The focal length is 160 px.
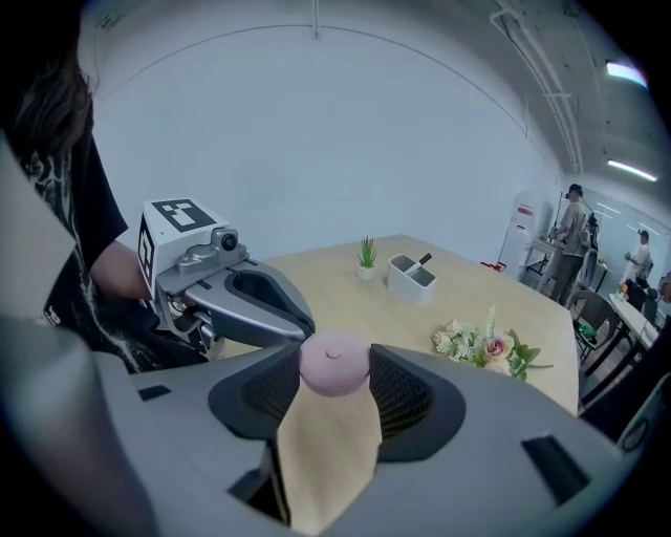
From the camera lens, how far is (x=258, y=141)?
2.166ft

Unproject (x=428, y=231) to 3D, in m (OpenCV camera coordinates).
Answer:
(0.746, -0.288, 1.131)

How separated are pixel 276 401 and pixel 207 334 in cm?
11.4

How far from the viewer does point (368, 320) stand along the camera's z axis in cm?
35.3

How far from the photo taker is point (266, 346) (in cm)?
11.1

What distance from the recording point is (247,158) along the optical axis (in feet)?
2.260

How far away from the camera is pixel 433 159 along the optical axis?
0.886 meters

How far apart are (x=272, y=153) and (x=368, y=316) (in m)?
0.902

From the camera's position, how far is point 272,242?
92.1 cm

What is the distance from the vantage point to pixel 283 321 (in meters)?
0.114

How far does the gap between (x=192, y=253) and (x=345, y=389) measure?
0.545 ft

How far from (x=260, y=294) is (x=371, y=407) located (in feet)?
0.741

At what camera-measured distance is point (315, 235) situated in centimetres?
96.1

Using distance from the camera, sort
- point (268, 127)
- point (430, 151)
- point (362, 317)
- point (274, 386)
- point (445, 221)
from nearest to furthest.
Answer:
point (274, 386)
point (362, 317)
point (268, 127)
point (430, 151)
point (445, 221)

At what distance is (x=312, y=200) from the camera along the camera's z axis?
0.868 meters

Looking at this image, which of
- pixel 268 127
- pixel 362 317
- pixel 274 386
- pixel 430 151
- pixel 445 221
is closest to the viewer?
pixel 274 386

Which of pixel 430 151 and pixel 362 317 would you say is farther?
pixel 430 151

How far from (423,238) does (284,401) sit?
1.337m

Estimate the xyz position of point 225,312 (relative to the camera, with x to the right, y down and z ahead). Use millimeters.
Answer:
(-79, 33, 101)

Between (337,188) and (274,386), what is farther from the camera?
(337,188)

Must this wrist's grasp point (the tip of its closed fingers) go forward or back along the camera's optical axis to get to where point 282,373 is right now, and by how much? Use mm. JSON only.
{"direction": "back", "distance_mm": 22}

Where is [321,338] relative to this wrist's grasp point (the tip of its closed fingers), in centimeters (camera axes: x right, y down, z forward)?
(-0.3, 0.2, 1.1)

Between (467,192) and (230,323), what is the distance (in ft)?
5.595

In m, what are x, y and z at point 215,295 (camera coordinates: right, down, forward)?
(-0.094, 0.022, 0.108)

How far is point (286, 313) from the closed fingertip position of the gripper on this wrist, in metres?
0.039

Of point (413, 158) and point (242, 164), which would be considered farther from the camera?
point (413, 158)

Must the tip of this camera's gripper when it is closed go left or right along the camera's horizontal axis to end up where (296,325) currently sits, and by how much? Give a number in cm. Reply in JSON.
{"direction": "left", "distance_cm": 2.2}
